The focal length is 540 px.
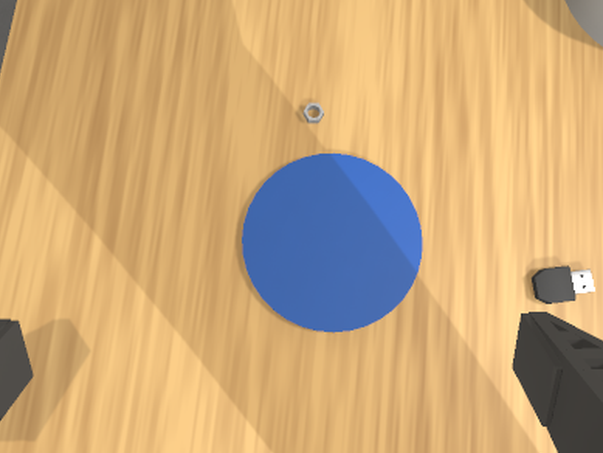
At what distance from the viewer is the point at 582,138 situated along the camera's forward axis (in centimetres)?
29.9

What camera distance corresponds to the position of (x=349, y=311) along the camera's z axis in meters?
0.272

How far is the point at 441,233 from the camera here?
28.6cm

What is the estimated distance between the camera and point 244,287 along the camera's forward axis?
27.7cm

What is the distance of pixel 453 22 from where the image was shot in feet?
1.016

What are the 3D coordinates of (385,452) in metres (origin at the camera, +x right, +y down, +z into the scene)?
(0.042, 0.111, 0.264)

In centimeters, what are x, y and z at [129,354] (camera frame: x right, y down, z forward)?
(-8.3, 6.2, 26.9)

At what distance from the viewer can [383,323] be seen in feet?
0.905

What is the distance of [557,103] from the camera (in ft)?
0.992

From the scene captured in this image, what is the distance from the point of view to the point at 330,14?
0.308 metres
